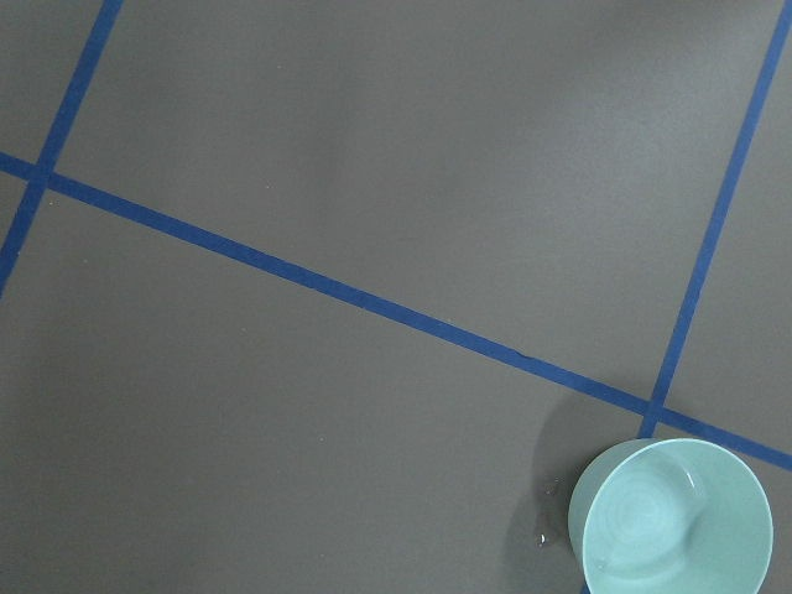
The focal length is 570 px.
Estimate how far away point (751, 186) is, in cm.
38.0
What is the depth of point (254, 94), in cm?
34.2
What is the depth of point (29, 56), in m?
0.326
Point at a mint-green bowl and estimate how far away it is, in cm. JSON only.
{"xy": [670, 514], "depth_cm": 36.8}
